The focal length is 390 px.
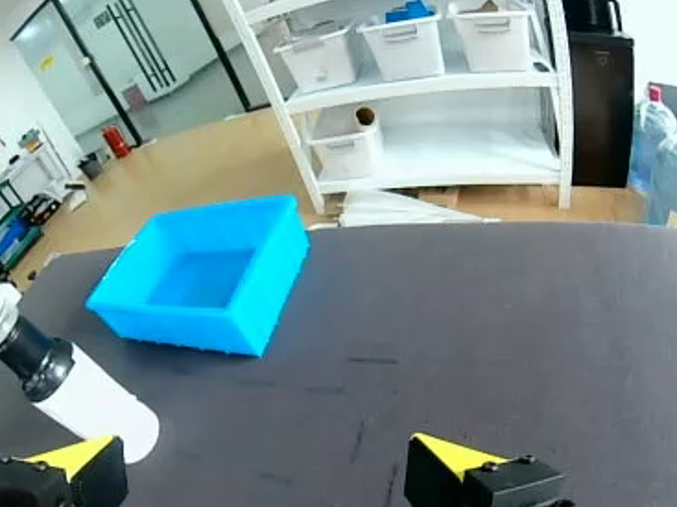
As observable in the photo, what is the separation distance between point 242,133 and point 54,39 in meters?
2.811

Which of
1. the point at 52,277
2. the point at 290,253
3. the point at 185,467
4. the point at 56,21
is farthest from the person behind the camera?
the point at 56,21

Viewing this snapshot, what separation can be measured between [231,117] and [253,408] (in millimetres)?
3817

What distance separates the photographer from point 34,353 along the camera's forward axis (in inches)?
8.40

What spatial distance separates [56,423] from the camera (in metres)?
0.355

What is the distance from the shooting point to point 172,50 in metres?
3.290

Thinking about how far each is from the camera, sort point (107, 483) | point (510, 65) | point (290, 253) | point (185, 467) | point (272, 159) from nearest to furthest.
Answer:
point (107, 483) < point (185, 467) < point (290, 253) < point (510, 65) < point (272, 159)

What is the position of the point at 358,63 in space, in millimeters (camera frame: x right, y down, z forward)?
(102, -768, 1444)

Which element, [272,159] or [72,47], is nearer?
[272,159]

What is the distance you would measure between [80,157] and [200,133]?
2.058 m

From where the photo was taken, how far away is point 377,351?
333 mm

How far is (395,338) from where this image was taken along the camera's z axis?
33.8 centimetres

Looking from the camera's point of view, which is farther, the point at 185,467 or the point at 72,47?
the point at 72,47

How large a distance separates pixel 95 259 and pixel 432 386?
0.649 m

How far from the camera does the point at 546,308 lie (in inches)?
12.51

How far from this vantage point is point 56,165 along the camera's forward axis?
3758 millimetres

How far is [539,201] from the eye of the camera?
146.4 cm

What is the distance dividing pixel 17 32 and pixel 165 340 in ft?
17.301

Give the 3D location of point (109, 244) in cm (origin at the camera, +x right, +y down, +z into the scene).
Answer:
(-161.9, -10.8, 245.7)

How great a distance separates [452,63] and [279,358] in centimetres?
136.2

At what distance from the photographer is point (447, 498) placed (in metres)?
0.079

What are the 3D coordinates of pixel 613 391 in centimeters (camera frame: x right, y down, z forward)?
(22.5, 9.8, 24.1)

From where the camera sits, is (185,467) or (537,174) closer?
(185,467)
